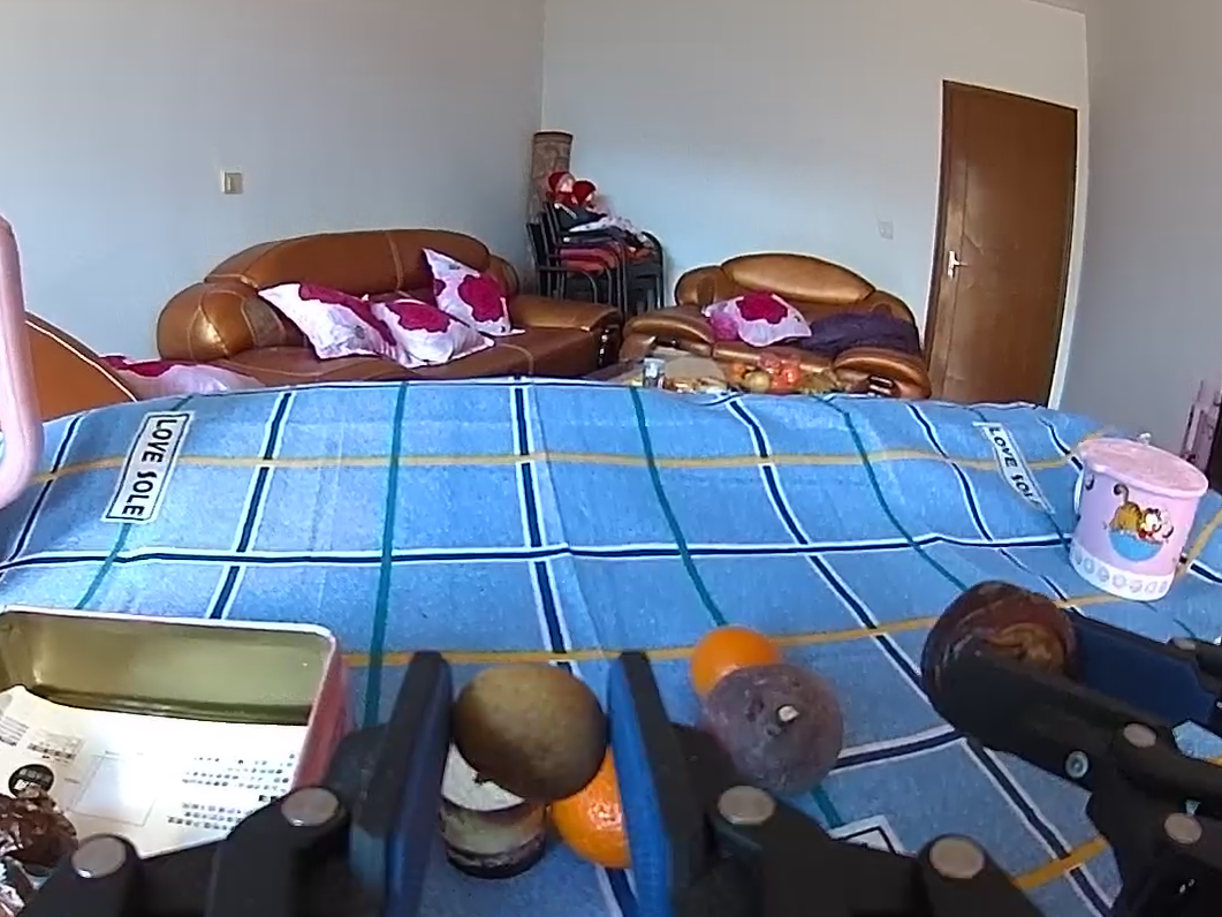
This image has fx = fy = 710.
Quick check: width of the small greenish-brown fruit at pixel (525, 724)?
Around 2.6 cm.
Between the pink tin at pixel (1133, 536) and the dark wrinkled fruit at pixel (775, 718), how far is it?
Around 32.9 cm.
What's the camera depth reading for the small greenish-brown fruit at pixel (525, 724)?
Around 11.0 cm.
